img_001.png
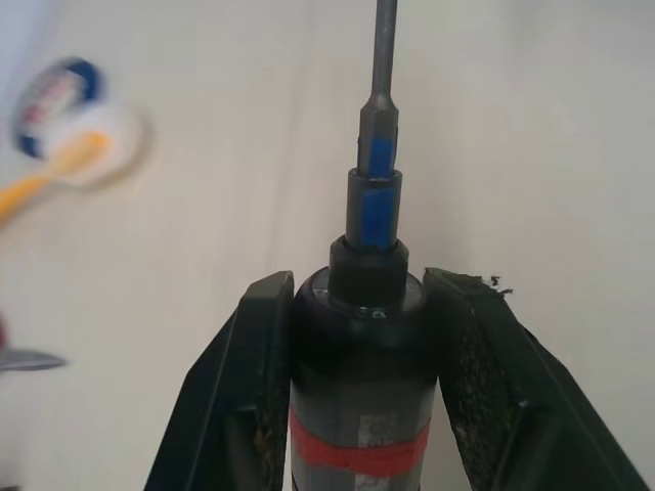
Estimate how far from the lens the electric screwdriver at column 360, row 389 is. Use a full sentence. The electric screwdriver at column 360, row 389 lies at roughly 3.0 inches from the camera.
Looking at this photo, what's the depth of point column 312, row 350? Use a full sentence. The camera is separated from point column 312, row 350 by 3.1 inches.
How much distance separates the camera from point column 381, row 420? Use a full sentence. The z-distance from the camera to point column 381, row 420 is 3.1 inches.
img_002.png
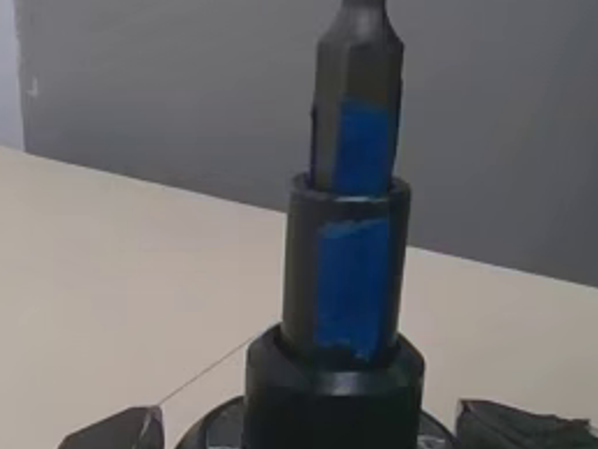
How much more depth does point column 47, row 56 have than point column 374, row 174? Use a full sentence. Taking point column 374, row 174 as the reference, point column 47, row 56 is farther away by 30.9 inches.
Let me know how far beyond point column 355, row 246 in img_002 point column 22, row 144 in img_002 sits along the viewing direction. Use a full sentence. The distance from the camera to point column 22, row 144 in img_002 minus the distance to point column 355, row 246 in img_002 comes out to 31.8 inches.
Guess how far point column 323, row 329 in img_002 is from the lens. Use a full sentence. In camera coordinates, point column 323, row 329 in img_002 has a depth of 3.0 inches.
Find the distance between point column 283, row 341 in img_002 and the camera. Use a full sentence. Relative to the camera, point column 283, row 341 in img_002 sits at a depth of 3.1 inches.
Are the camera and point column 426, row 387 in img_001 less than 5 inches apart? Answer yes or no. Yes.
